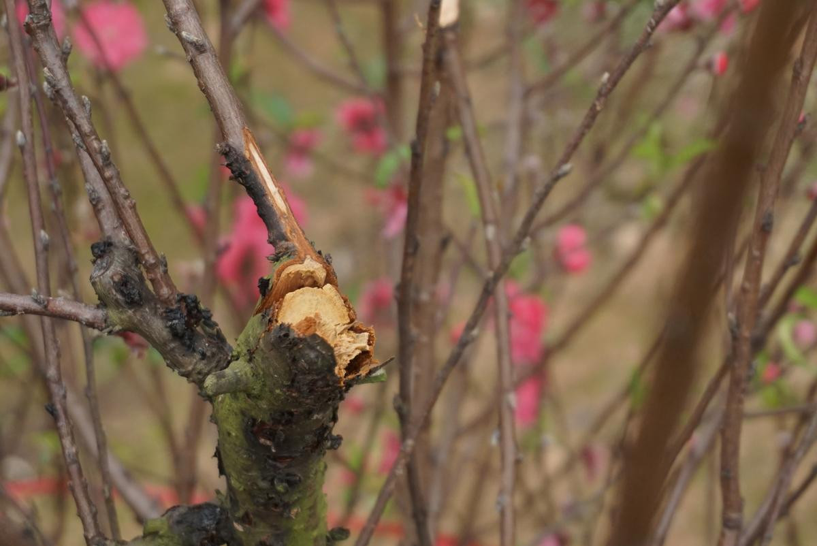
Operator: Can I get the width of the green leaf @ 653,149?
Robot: 1.7 centimetres
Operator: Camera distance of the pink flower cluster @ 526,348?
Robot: 90.2 centimetres
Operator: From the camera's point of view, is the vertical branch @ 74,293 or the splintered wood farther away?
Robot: The vertical branch
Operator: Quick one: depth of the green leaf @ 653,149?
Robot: 71.2 centimetres
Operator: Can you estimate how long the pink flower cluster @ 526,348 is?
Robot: 9.8 centimetres
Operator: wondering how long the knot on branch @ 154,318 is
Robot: 6.0 centimetres
